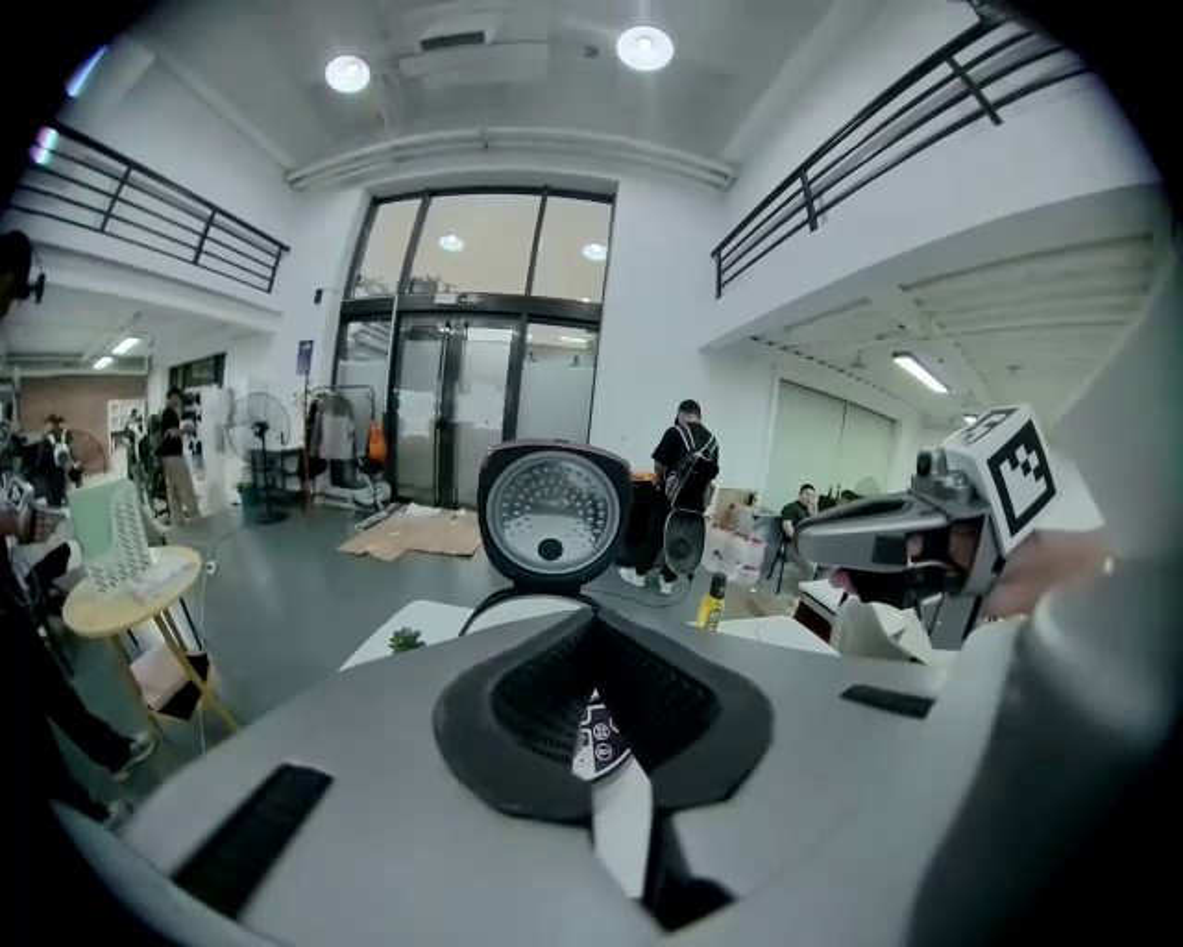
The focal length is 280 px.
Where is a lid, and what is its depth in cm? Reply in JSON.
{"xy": [551, 515], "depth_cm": 48.1}
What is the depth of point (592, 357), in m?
3.21
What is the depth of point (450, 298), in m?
2.82
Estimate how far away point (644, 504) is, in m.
2.49
